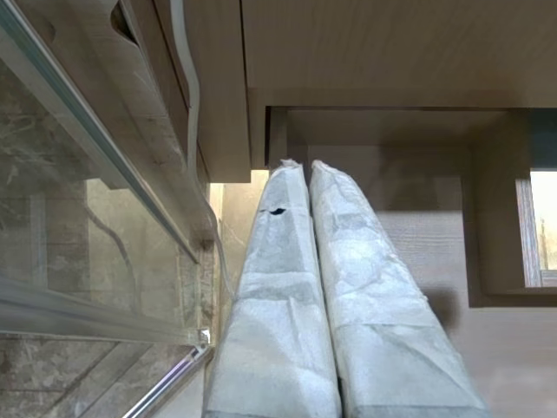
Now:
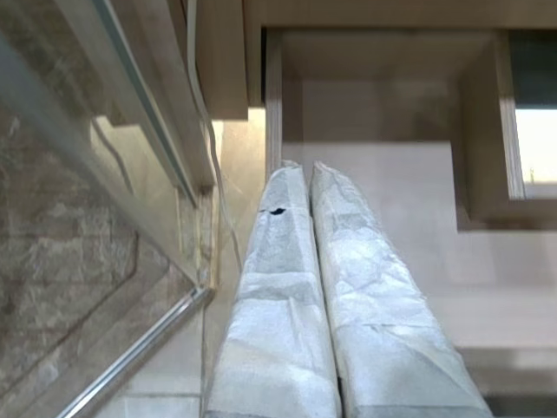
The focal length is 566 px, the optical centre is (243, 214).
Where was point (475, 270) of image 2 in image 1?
[487, 348]
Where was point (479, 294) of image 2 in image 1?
[490, 375]
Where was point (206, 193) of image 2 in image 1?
[207, 248]
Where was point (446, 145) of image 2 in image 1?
[457, 214]
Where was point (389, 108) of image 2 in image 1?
[398, 175]
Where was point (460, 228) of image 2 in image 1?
[471, 304]
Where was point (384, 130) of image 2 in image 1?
[394, 198]
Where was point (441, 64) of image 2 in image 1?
[454, 132]
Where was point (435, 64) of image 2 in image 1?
[447, 132]
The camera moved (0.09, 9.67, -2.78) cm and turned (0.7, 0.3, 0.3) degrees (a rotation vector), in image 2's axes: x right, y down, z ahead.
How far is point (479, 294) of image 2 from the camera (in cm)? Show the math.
Match in image 1: (490, 375)
Lens distortion: small
With the camera's turn undone = (490, 375) rotated by (-0.7, -0.3, -0.3) degrees = (488, 381)
Shift in y = 381 - 294 = 87 px
Pixels from centre = 381 - 214 = 167 px
Depth = (focal length × move down - pixels from centre × move ahead) / shift = (566 × 9.67 - 167 × (-2.78)) / 87 = (5473.22 - (-464.26)) / 87 = 5937.48 / 87 = 68.2 cm
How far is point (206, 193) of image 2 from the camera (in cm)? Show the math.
Match in image 1: (207, 248)
Lens distortion: small
With the camera's turn undone = (207, 248) rotated by (-0.7, -0.3, -0.3) degrees = (204, 255)
Shift in y = 255 - 193 = 62 px
Pixels from centre = 255 - 214 = 41 px
Depth = (focal length × move down - pixels from centre × move ahead) / shift = (566 × 9.67 - 41 × (-2.78)) / 62 = (5473.22 - (-113.98)) / 62 = 5587.2 / 62 = 90.1 cm
